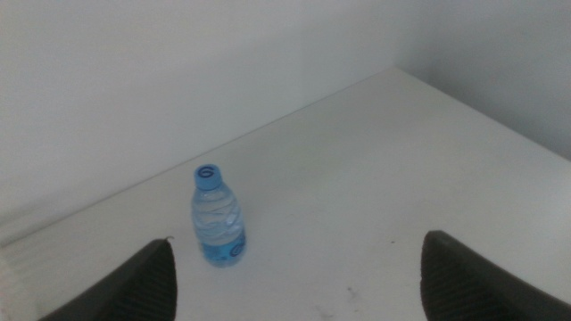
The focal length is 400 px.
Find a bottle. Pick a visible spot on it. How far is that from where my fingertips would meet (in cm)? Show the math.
Where the fingertips would meet: at (302, 259), depth ≈ 11.9 cm
Bottle: at (217, 212), depth ≈ 49.4 cm
Forward = object depth − fingertip depth = 49.4 − 11.9 = 37.5 cm
Right of the fingertips ≈ -9.2 cm
Down from the fingertips ≈ 3.3 cm
Total distance = √(forward² + right² + down²) = √(37.5² + (-9.2)² + 3.3²) = 38.8 cm
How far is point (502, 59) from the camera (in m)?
0.853
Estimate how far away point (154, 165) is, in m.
0.691
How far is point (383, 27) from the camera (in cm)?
83.1
